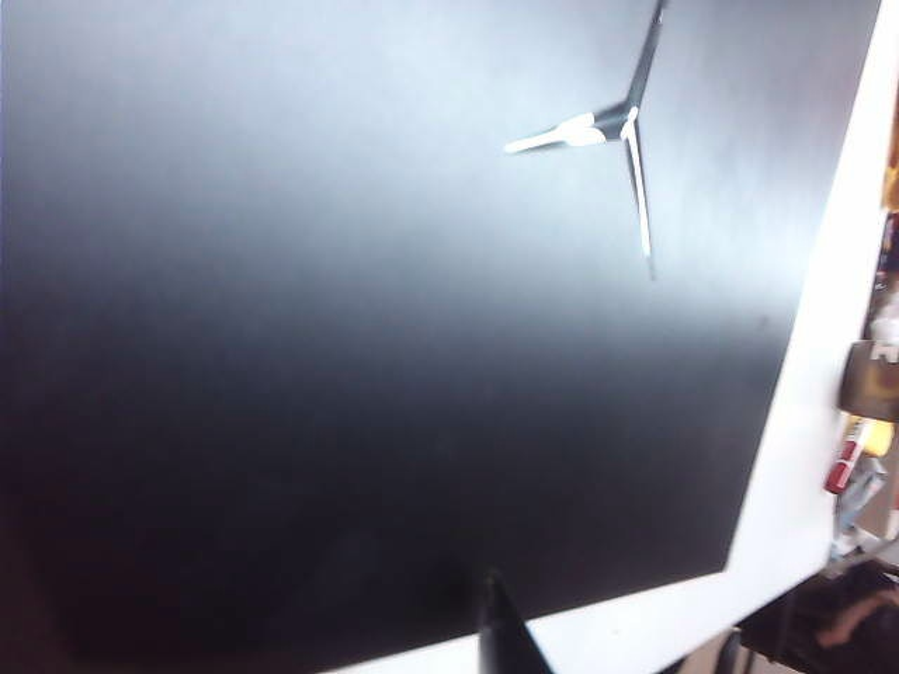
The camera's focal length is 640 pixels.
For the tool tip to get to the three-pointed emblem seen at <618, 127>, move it 1 in right, 2 in up and 2 in forward.
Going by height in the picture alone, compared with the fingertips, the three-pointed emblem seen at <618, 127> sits higher.
